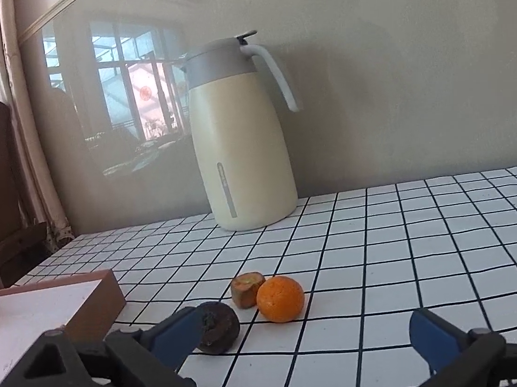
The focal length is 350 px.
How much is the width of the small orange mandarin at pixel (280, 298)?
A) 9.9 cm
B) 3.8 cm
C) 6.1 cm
B
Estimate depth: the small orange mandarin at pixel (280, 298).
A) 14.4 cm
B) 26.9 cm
B
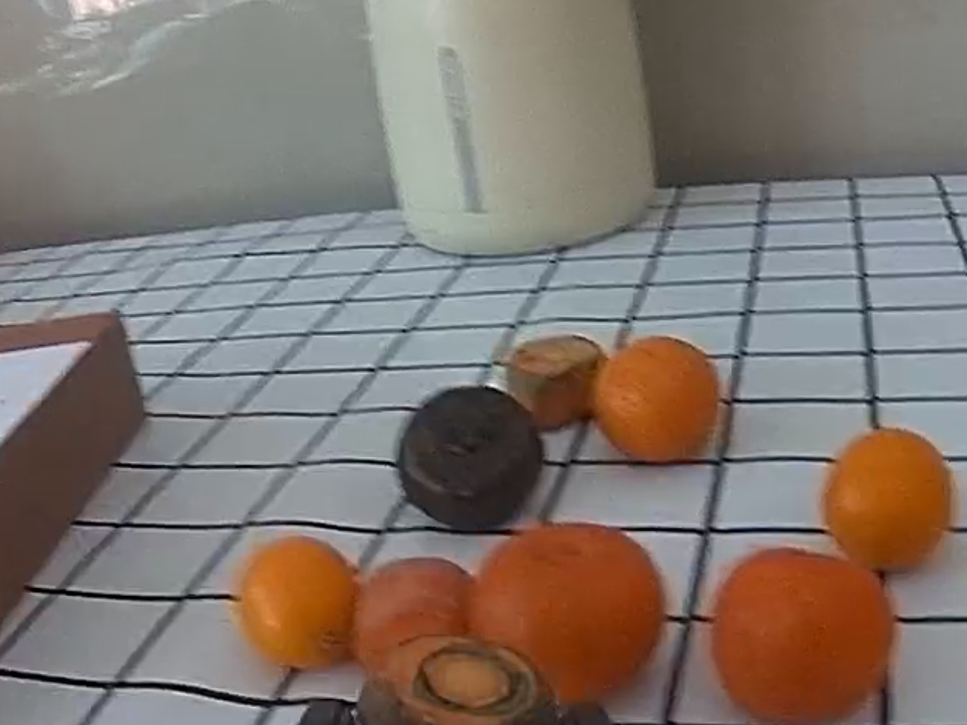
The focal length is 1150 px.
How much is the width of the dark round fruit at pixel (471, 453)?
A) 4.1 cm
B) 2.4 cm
A
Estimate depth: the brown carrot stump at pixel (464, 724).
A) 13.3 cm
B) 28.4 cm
A
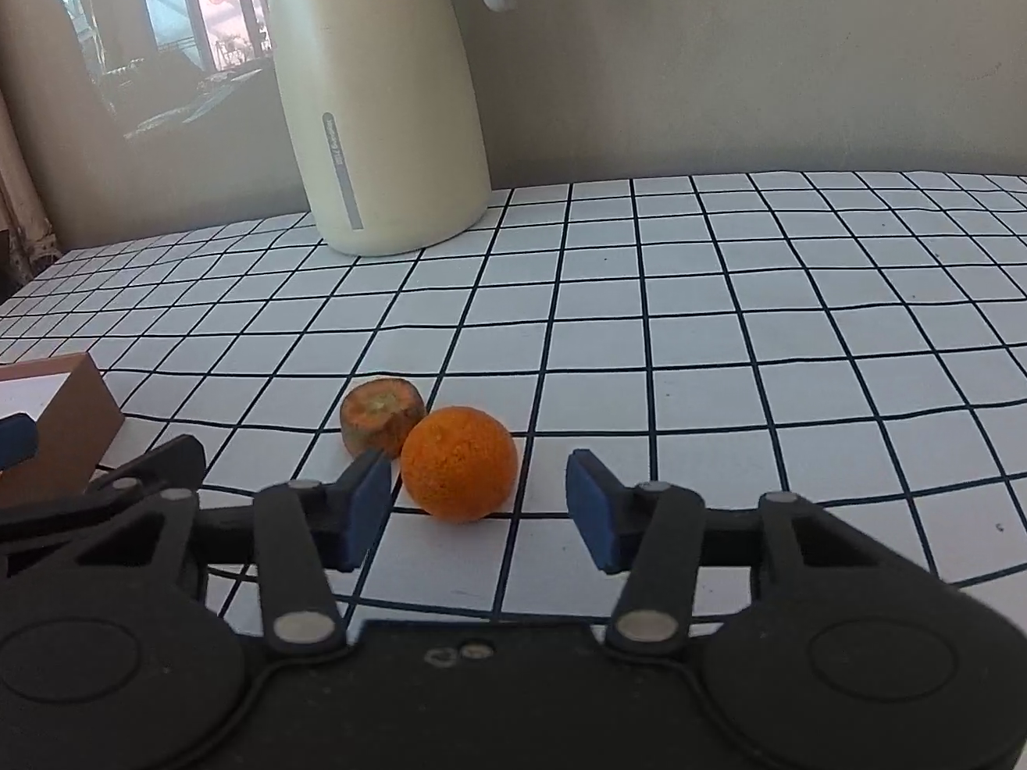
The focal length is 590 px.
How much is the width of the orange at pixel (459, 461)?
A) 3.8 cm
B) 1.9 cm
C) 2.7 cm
A
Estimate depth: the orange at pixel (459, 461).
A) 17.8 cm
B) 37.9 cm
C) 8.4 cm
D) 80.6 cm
A
